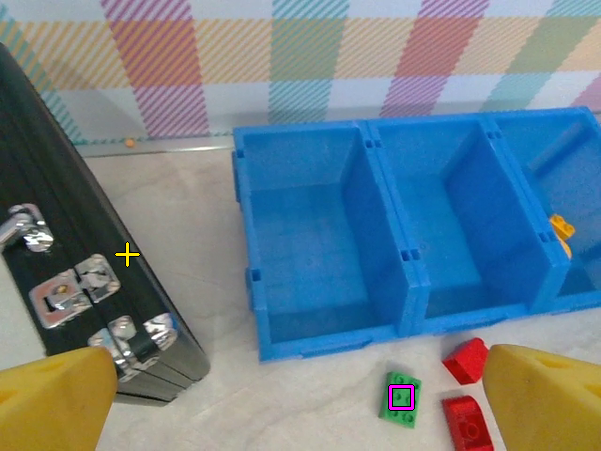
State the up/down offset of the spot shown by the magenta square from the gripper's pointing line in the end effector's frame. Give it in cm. down: 25.1
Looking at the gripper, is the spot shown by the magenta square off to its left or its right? right
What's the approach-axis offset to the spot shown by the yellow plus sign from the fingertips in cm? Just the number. 12.5
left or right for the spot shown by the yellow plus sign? left
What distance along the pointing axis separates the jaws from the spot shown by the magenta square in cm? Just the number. 19.3
